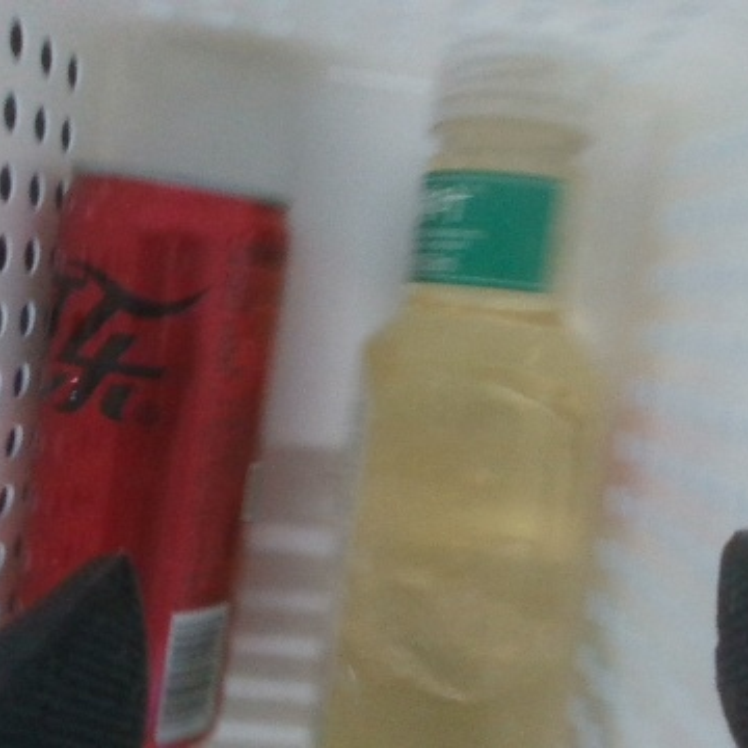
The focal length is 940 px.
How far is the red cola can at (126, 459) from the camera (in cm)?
23.4
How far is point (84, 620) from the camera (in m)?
0.10
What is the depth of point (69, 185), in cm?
24.7
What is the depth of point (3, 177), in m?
0.22
